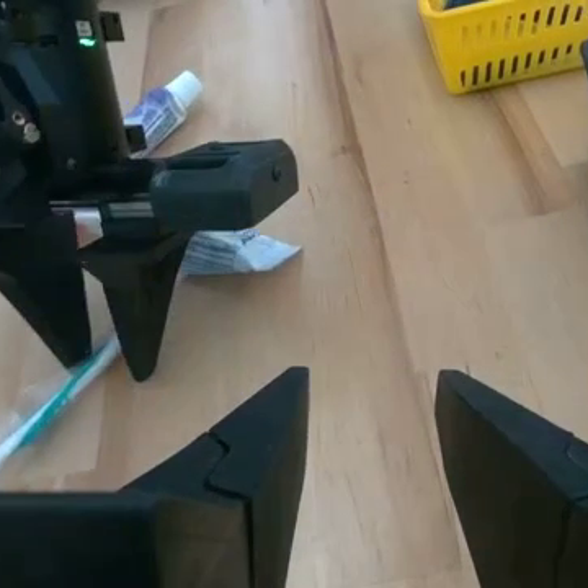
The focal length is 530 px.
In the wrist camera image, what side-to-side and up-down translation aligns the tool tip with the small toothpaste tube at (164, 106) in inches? left by 4.5 / up by 2.0
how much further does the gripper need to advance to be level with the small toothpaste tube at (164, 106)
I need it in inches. 9.6
